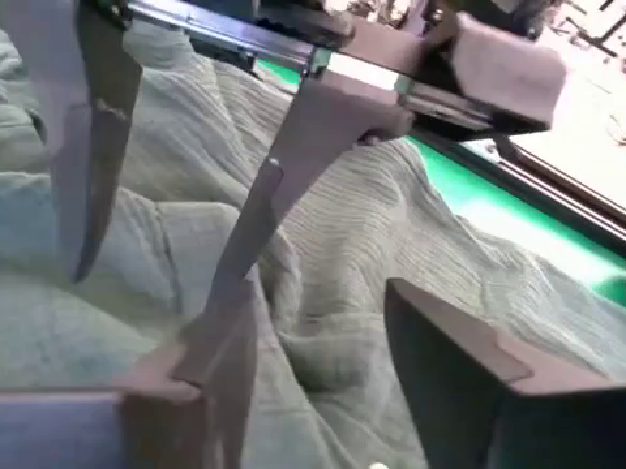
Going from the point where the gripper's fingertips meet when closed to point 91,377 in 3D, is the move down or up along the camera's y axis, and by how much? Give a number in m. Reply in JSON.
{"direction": "down", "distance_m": 0.035}

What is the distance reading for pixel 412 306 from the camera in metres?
0.088

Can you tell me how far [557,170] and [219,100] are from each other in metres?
0.375

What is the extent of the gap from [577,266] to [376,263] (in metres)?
0.247

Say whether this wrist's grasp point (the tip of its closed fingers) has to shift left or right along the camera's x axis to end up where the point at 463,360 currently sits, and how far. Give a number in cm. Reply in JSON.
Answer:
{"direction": "right", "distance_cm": 2.3}

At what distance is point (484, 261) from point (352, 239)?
12.8cm

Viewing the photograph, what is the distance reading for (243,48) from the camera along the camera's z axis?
0.382ft

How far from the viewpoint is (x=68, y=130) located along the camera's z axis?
0.108 meters

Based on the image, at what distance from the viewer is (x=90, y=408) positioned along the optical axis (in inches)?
1.28

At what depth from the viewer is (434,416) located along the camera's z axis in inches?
3.21

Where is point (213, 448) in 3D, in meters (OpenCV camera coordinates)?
(-0.015, 0.033, 0.063)

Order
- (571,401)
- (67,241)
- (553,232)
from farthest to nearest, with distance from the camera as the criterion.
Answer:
1. (553,232)
2. (67,241)
3. (571,401)

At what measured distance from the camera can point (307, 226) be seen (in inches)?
9.70

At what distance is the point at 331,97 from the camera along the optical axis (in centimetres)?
10.9

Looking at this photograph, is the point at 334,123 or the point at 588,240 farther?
the point at 588,240

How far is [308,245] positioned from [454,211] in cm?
17.2

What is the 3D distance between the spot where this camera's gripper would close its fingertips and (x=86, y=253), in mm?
75

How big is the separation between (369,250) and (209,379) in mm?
191

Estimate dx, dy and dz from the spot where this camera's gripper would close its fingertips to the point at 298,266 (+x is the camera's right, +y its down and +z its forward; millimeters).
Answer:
(-10, -3, 104)

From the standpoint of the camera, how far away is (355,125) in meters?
0.112

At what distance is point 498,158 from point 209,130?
0.968 feet

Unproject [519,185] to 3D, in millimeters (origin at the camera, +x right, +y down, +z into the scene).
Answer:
(191, -46, 410)

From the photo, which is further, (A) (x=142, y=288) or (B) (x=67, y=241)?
(A) (x=142, y=288)

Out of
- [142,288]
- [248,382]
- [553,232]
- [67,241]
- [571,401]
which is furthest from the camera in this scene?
[553,232]

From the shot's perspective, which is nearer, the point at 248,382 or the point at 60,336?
the point at 248,382

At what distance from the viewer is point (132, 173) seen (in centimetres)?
20.2

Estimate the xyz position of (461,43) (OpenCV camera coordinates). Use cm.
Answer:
(3.6, -4.7, 10.6)
